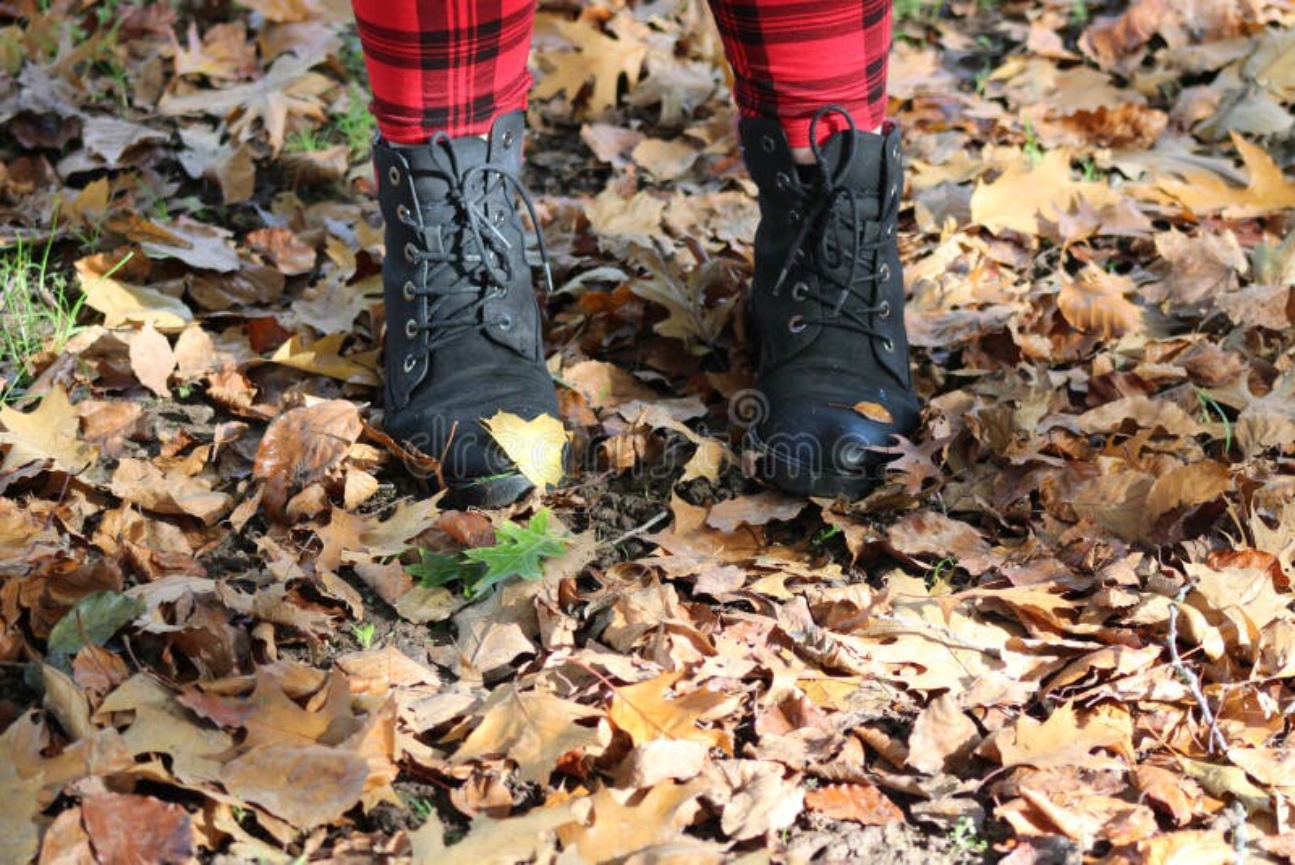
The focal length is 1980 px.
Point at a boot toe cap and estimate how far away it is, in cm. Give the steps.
Location: (834, 433)
Edge pixels: (753, 441), (917, 423)
Size in the image = sqrt((917 - 753)^2 + (441 - 423)^2) = 165 px
Real size: about 9.8 cm
Distance = focal length * real size / size in the image = 1980 * 9.8 / 165 = 117.6 cm
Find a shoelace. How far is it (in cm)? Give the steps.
Location: (831, 261)
Edge pixels: (824, 106), (847, 329)
Size in the image = sqrt((847 - 824)^2 + (329 - 106)^2) = 224 px
Real size: about 13.6 cm
Distance = focal length * real size / size in the image = 1980 * 13.6 / 224 = 120.2 cm
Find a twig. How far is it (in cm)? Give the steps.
Location: (1192, 676)
Edge pixels: (1169, 605), (1221, 752)
Size in the image = sqrt((1221 - 1169)^2 + (752 - 605)^2) = 156 px
Real size: about 8.1 cm
Distance = focal length * real size / size in the image = 1980 * 8.1 / 156 = 102.8 cm
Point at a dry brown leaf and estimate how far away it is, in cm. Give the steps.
Location: (530, 732)
Edge pixels: (468, 736), (596, 729)
Size in the image = sqrt((596 - 468)^2 + (736 - 729)^2) = 128 px
Real size: about 6.4 cm
Distance = focal length * real size / size in the image = 1980 * 6.4 / 128 = 99.0 cm
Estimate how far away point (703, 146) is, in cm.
161.1
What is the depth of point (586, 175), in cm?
158.6
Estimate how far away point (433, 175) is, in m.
1.161
